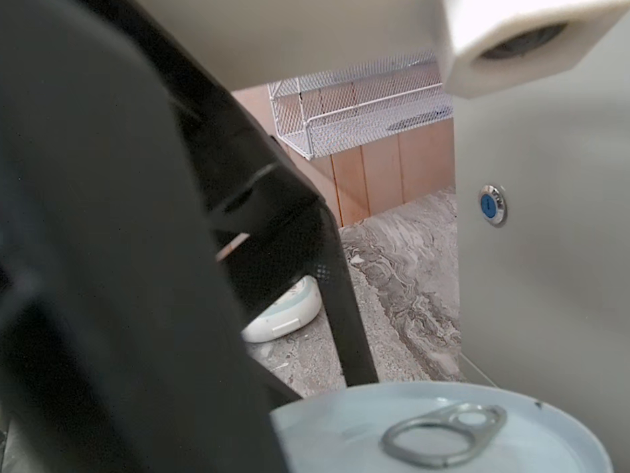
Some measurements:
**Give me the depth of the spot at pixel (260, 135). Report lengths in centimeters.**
Estimated at 10.1 cm.

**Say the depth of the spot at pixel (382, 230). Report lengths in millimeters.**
The spot at pixel (382, 230) sits about 673 mm away.

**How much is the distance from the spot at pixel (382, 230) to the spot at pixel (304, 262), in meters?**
Estimated: 0.541 m.

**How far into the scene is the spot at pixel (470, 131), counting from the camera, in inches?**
Somewhere near 11.4 in.

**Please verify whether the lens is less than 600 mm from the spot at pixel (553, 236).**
Yes

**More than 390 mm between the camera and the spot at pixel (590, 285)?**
No

